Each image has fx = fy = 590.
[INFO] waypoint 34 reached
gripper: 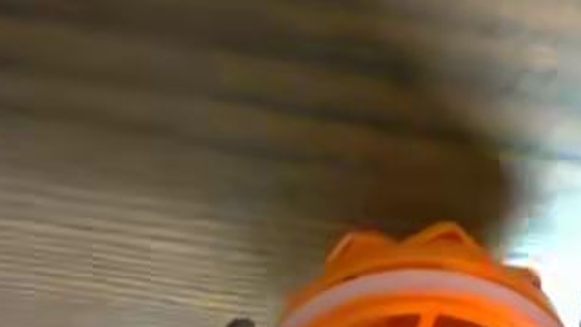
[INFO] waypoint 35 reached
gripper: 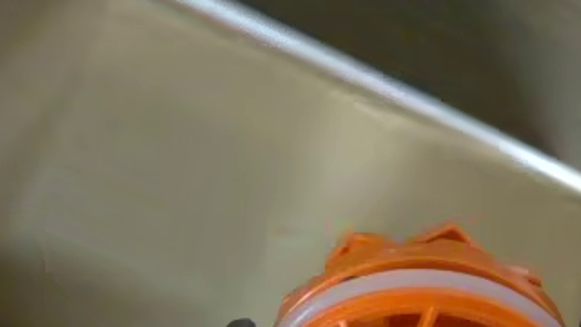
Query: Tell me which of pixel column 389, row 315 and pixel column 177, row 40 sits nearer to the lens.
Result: Pixel column 389, row 315.
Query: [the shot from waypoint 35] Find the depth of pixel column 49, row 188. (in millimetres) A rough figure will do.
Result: 232 millimeters.
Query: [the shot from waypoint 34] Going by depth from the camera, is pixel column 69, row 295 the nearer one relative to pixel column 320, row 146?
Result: No.
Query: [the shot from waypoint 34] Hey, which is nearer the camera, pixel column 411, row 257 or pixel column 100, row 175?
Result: Pixel column 411, row 257.
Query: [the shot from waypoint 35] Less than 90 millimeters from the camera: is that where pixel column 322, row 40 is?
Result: No.
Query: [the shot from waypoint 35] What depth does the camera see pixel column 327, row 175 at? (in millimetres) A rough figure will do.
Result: 222 millimeters.
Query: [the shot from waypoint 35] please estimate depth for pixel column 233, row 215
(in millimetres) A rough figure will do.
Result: 226 millimeters.
